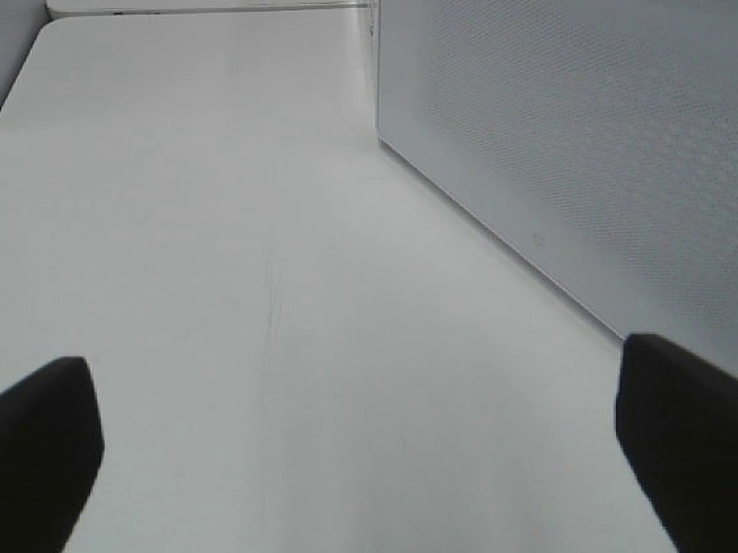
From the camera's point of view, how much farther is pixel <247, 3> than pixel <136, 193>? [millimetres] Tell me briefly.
Looks like 221 millimeters.
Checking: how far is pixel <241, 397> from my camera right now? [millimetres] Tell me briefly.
413 millimeters from the camera.
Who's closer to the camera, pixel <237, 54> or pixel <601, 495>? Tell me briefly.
Pixel <601, 495>.
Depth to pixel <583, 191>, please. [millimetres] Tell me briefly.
About 400 millimeters from the camera.
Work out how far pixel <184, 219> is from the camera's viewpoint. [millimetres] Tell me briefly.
516 millimeters from the camera.
